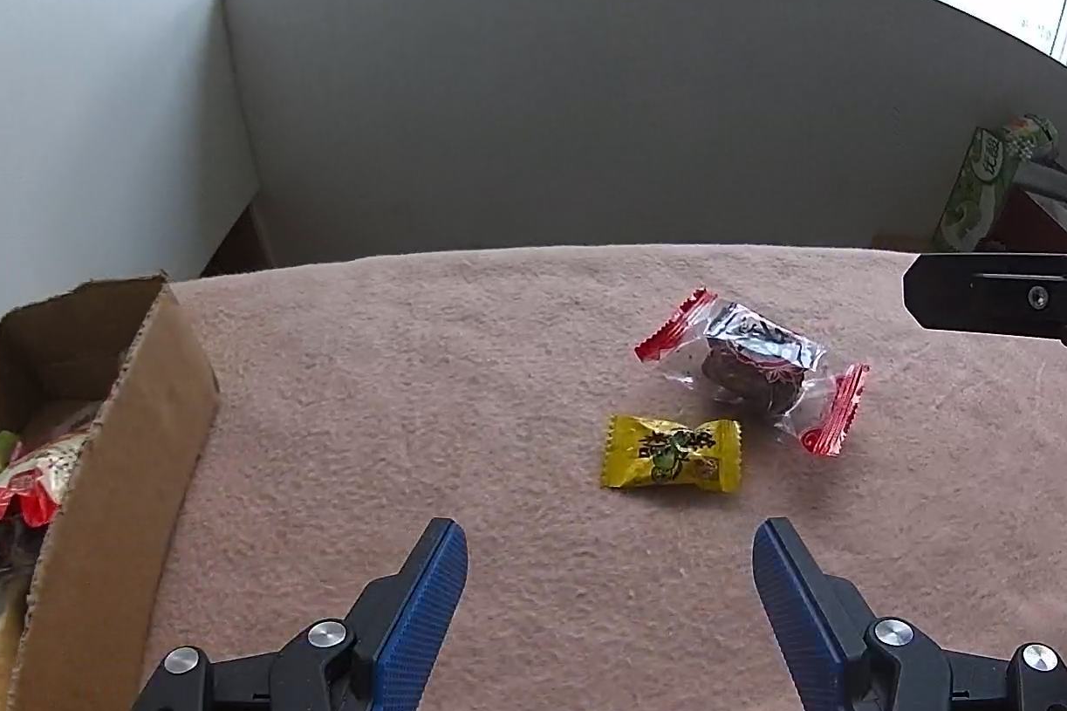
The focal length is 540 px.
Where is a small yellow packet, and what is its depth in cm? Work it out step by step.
Location: (646, 451)
Endpoints: (605, 451), (740, 456)
Size in pixels = sqrt((740 - 605)**2 + (456 - 451)**2) = 135 px
True size ~ 4.8 cm
Distance = focal length * true size / size in pixels = 540 * 4.8 / 135 = 19.2 cm
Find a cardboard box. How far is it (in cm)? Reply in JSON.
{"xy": [147, 392], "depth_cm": 13.6}
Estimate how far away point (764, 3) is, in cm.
53.4
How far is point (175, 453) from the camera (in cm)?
15.5
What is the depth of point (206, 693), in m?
0.054
